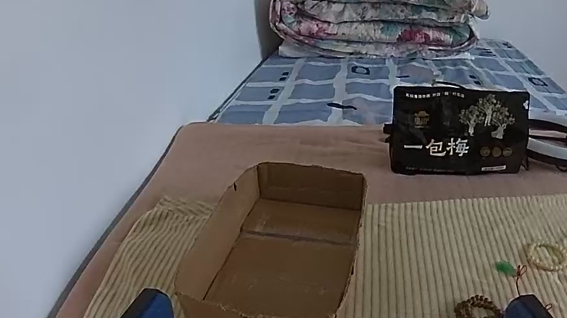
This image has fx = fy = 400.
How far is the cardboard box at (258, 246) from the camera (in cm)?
47.7
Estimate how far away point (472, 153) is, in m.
0.65
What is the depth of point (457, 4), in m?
1.18
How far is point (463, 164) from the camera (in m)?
0.65
